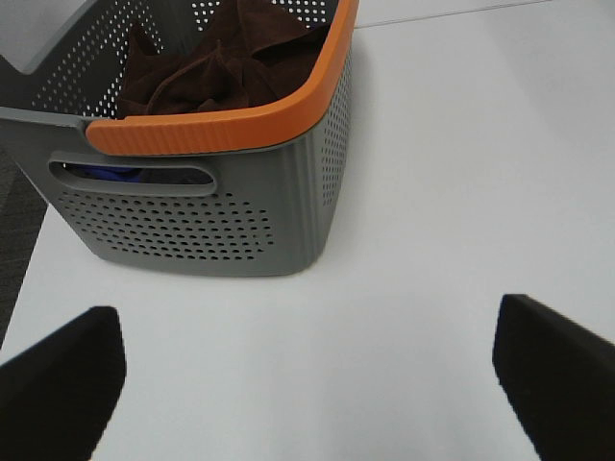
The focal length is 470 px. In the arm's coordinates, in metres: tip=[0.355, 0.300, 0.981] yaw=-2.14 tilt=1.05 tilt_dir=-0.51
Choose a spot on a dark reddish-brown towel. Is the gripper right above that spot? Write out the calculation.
Dark reddish-brown towel: pixel (216, 57)
Where the gripper would land: below the image
Gap right in the image ≈ -0.092 m
Gap up in the image ≈ 0.331 m
Image right, in the arm's axes = (cos(yaw), sin(yaw)) = (cos(-2.14), sin(-2.14)) = (-0.539, -0.842)
Image up, in the arm's axes = (-sin(yaw), cos(yaw)) = (0.842, -0.539)
Move = gap right × image right + gap up × image up = -0.092 × (-0.539, -0.842) + 0.331 × (0.842, -0.539) = (0.328, -0.101) m
Goal = tip + move = (0.355, 0.300) + (0.328, -0.101) = (0.683, 0.199) m
Distance to move = √(0.328² + (-0.101)²) = 0.343 m
Lined up (within 0.02 m)? 0.343 ≥ 0.02, so no
